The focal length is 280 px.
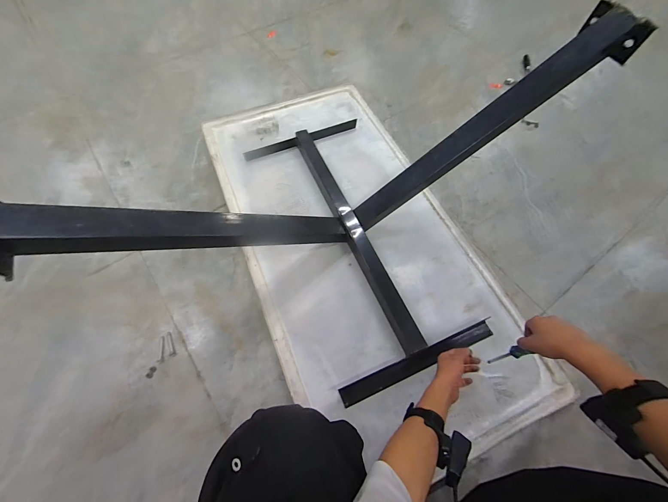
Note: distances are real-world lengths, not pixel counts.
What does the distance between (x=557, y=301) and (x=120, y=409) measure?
3.664 ft

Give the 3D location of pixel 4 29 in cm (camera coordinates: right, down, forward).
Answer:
(-148.2, -99.4, 127.8)

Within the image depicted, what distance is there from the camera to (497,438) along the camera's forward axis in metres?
0.613

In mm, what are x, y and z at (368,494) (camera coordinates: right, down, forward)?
(37, 261, 305)

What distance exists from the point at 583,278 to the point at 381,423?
2.241ft

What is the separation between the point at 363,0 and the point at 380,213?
1.319m

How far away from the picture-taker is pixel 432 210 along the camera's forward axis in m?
0.853

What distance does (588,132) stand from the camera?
1.060m

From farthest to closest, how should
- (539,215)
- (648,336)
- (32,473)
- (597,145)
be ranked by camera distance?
(597,145) → (539,215) → (648,336) → (32,473)

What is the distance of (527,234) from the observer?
863 mm

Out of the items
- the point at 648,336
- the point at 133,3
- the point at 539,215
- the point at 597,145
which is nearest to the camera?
the point at 648,336

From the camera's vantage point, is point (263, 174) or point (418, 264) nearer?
point (418, 264)

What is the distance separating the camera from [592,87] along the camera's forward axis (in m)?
1.154

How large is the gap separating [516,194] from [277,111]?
865 mm

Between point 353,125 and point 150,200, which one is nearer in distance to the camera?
point 150,200

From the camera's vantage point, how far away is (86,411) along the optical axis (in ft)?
2.095

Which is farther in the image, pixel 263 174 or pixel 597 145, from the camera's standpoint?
pixel 597 145

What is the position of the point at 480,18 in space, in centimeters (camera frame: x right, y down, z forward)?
(69.5, -110.3, 135.3)

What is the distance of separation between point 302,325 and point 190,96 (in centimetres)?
100.2

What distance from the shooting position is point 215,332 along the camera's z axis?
0.723 meters

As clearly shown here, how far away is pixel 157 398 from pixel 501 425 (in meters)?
0.775

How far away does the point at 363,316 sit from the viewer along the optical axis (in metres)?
0.712

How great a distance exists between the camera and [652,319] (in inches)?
28.75
